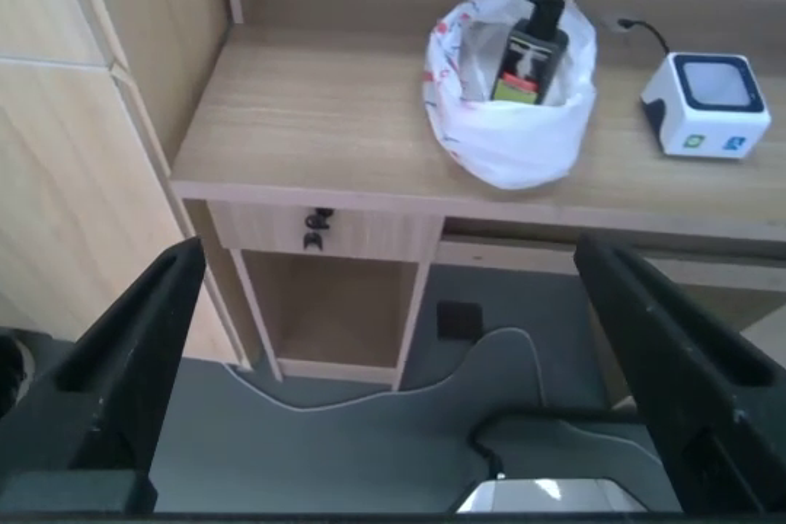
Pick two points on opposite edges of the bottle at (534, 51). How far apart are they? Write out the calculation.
True size ≈ 6.2 cm
Edge pixels: (507, 43), (559, 60)
Size in pixels = √((559 − 507)² + (60 − 43)²) = 55 px
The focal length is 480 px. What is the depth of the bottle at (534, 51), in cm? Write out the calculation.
Depth = focal length × true size ÷ size in pixels = 480 × 6.2 ÷ 55 = 54.1 cm
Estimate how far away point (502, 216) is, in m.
0.535
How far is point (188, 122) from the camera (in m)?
0.640
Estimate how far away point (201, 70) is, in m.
0.652
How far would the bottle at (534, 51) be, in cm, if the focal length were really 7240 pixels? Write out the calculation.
Depth = focal length × true size ÷ size in pixels = 7240 × 6.2 ÷ 55 = 816.1 cm
